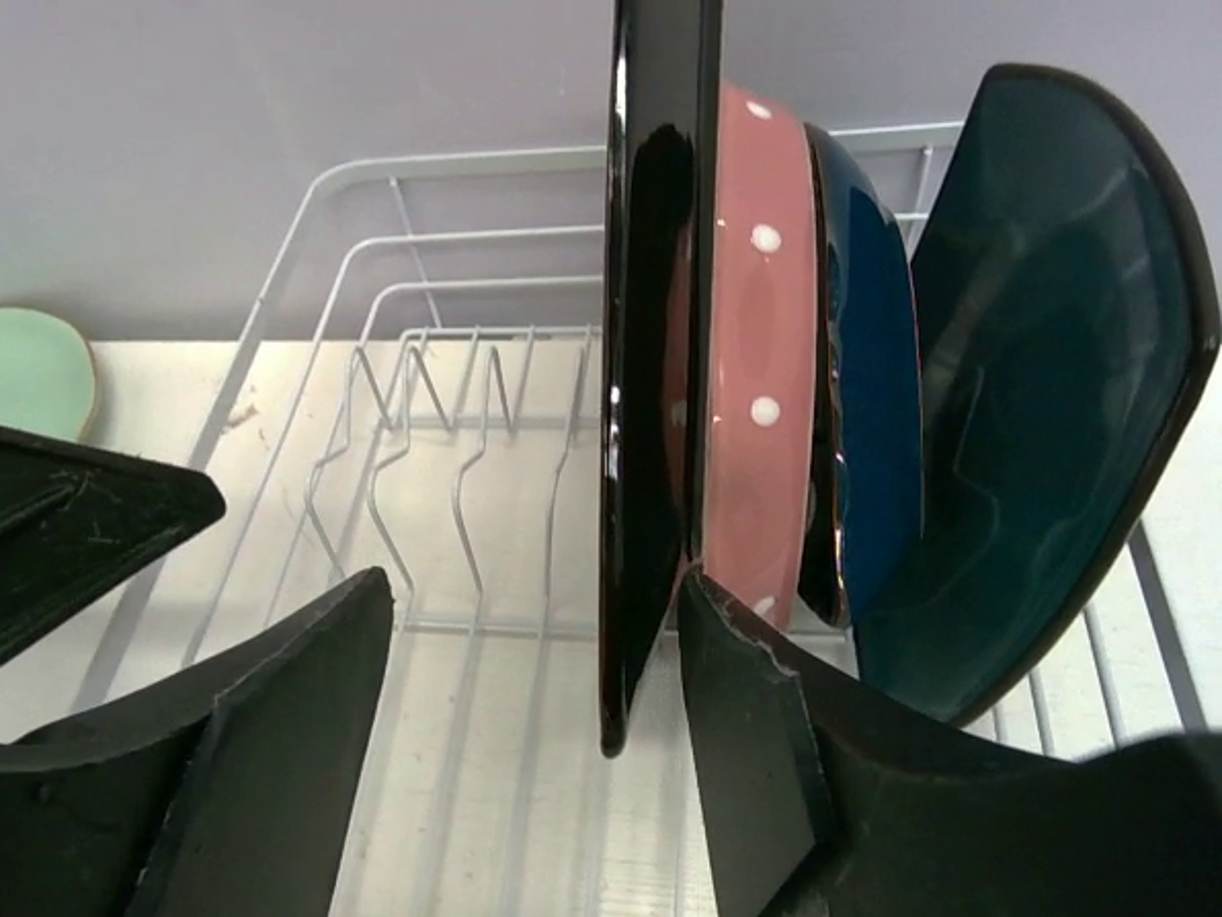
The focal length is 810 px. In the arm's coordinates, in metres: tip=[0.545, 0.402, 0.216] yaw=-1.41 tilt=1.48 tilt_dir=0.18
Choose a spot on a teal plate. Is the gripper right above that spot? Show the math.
Teal plate: pixel (13, 368)
Where the gripper would land: (634, 820)
Gap right in the picture ≈ -0.344 m
Gap up in the picture ≈ 0.247 m
Picture right, in the arm's axes = (cos(yaw), sin(yaw)) = (cos(-1.41), sin(-1.41)) = (0.160, -0.987)
Picture up, in the arm's axes = (-sin(yaw), cos(yaw)) = (0.987, 0.160)
Move = gap right × picture right + gap up × picture up = -0.344 × (0.160, -0.987) + 0.247 × (0.987, 0.160) = (0.189, 0.379) m
Target = tip + move = (0.545, 0.402) + (0.189, 0.379) = (0.734, 0.781) m
Distance to move = √(0.189² + 0.379²) = 0.424 m
Lined up (within 0.02 m)? 0.424 ≥ 0.02, so no
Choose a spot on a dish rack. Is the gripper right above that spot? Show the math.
Dish rack: pixel (398, 421)
Where the gripper would land: (634, 820)
Gap right in the picture ≈ -0.112 m
Gap up in the picture ≈ 0.195 m
Picture right, in the arm's axes = (cos(yaw), sin(yaw)) = (cos(-1.41), sin(-1.41)) = (0.160, -0.987)
Picture up, in the arm's axes = (-sin(yaw), cos(yaw)) = (0.987, 0.160)
Move = gap right × picture right + gap up × picture up = -0.112 × (0.160, -0.987) + 0.195 × (0.987, 0.160) = (0.175, 0.142) m
Target = tip + move = (0.545, 0.402) + (0.175, 0.142) = (0.720, 0.544) m
Distance to move = √(0.175² + 0.142²) = 0.225 m
Lined up (within 0.02 m)? 0.225 ≥ 0.02, so no
